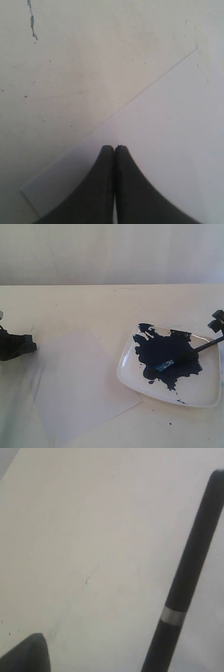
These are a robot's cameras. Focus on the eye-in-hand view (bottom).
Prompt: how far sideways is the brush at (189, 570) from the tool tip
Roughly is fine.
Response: right 2cm

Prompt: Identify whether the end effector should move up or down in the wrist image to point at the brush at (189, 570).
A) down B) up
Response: B

